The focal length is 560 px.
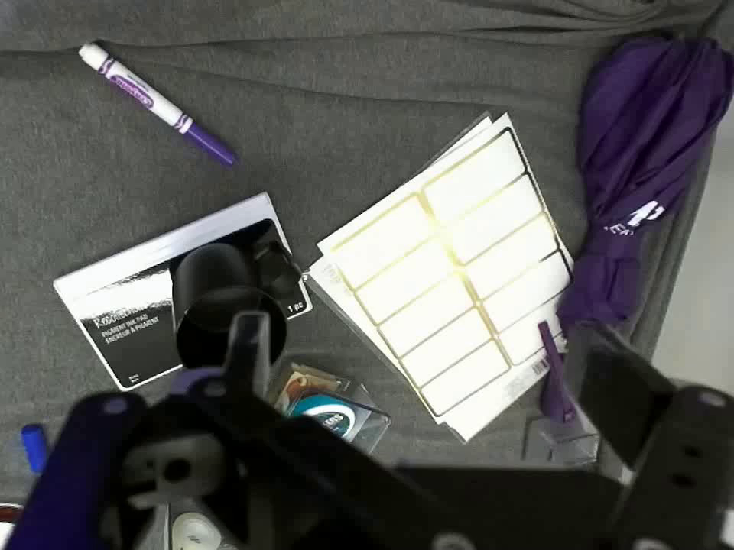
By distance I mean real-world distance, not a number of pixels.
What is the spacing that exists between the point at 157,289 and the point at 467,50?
342 mm

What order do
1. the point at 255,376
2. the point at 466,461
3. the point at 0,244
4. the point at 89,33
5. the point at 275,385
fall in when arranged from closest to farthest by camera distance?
the point at 255,376, the point at 89,33, the point at 0,244, the point at 275,385, the point at 466,461

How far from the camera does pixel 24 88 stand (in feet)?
1.29

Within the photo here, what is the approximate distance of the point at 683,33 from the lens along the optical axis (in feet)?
1.85

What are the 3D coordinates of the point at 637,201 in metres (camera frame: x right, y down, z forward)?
(0.268, -0.074, 0.587)

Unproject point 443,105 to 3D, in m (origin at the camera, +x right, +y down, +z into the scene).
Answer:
(0.068, -0.154, 0.515)

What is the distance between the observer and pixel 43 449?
1.640ft

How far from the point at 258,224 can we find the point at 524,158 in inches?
10.57

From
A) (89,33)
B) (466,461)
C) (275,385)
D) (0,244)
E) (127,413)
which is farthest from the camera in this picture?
(466,461)

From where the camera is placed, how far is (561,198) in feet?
1.97

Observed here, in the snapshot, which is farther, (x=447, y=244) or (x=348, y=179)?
(x=447, y=244)

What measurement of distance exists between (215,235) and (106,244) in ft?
0.30

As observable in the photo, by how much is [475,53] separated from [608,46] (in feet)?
0.45

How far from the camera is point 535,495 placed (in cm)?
9.2

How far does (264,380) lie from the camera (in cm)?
13.4

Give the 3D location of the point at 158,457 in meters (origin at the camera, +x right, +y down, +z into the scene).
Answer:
(-0.041, 0.036, 0.107)

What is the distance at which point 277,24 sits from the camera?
0.43 meters

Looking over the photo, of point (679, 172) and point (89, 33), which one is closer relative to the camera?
point (89, 33)

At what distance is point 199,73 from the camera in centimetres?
43.3

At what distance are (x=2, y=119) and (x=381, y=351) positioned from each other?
401mm

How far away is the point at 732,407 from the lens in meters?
0.12

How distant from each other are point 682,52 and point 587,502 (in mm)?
564

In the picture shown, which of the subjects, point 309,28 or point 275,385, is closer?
point 309,28
